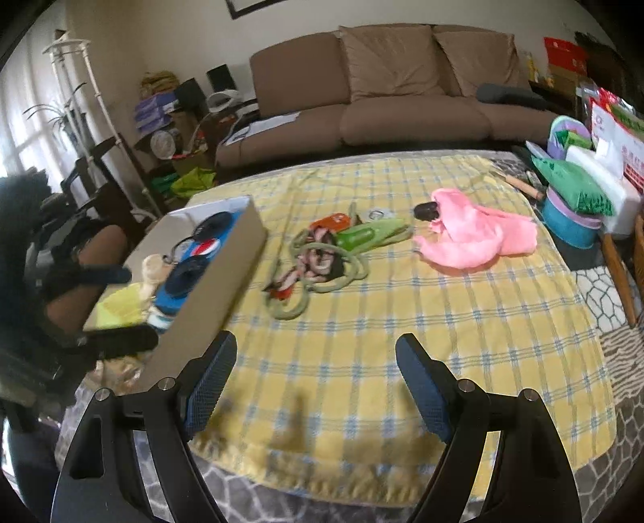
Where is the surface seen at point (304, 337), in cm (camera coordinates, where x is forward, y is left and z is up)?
(23.3, 1.1, -6.8)

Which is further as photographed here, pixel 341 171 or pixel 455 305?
pixel 341 171

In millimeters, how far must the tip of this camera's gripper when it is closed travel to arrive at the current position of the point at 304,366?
97

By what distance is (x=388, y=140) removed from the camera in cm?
85.2

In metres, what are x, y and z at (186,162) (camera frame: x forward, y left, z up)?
(1.217, 0.755, 0.613)

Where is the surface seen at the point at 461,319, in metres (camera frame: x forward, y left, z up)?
(0.199, -0.135, -0.049)

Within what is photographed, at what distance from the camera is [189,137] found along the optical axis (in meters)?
1.449

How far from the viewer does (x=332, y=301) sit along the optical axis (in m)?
0.255

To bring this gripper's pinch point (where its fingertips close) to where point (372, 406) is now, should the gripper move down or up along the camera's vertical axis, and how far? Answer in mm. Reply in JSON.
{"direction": "down", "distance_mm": 74}

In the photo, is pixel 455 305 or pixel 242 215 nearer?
pixel 455 305

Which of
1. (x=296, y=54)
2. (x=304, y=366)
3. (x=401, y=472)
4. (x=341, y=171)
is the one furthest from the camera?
(x=296, y=54)

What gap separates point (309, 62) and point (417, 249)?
148.5cm

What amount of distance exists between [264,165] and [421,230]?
3.038ft

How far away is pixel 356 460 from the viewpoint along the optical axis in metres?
0.140

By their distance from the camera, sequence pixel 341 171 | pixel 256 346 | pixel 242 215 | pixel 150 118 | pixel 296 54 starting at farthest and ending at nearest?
pixel 150 118, pixel 296 54, pixel 341 171, pixel 242 215, pixel 256 346

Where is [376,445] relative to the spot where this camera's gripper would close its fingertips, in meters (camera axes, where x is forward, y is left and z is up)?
(0.016, -0.044, -0.096)

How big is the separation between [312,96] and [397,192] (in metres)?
1.266

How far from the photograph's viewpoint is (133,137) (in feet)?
4.311

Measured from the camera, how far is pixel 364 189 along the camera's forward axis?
1.302ft

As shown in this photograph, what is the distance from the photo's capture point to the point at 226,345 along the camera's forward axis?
0.103 metres

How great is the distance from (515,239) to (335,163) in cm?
40.4

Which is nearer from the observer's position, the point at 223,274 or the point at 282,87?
the point at 223,274

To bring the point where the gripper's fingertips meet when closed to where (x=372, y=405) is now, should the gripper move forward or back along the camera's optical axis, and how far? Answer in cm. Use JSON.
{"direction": "forward", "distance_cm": 4.1}

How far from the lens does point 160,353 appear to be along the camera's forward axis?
17.0 centimetres

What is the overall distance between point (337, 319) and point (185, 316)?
0.477 feet

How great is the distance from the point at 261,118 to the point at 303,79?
383 mm

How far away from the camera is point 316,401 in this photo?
0.184 metres
